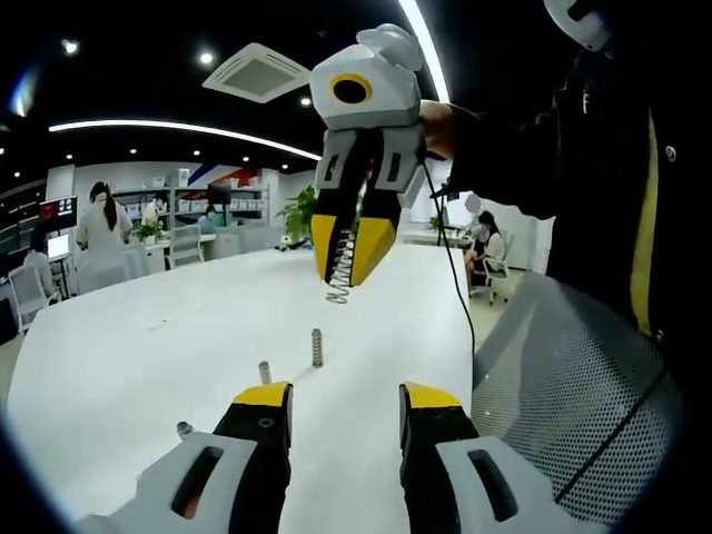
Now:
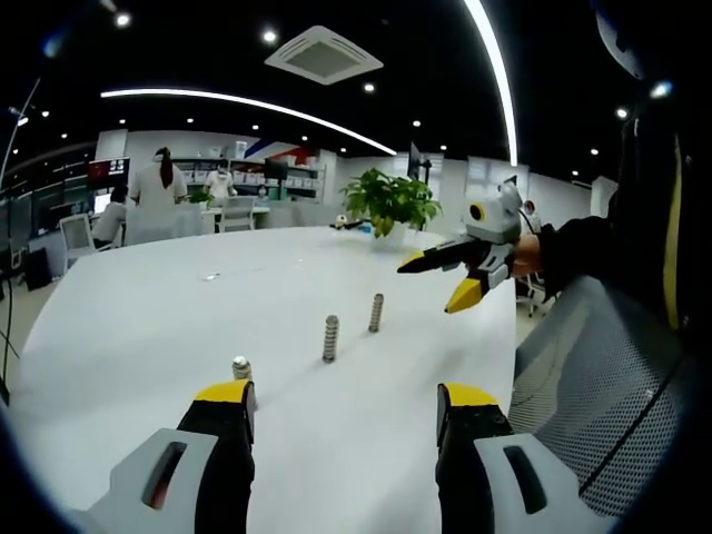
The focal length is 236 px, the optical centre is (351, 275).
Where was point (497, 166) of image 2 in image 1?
[439, 163]
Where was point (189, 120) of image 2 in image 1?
[132, 151]
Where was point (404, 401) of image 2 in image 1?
[355, 437]
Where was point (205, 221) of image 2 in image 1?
[153, 257]
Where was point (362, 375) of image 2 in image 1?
[309, 416]
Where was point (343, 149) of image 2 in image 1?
[284, 166]
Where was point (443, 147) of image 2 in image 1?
hidden
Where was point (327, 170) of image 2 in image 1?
[270, 189]
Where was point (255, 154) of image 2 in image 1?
[198, 180]
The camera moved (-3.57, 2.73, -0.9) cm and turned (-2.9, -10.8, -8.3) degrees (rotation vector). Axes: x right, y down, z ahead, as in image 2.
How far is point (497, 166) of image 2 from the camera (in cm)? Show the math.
Match in image 1: (439, 163)
Lens distortion: too large to triangulate
Depth by eye: about 437.8 cm
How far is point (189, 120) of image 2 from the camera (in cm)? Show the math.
Match in image 1: (132, 151)
Lens distortion: too large to triangulate
Depth by eye: about 344.1 cm
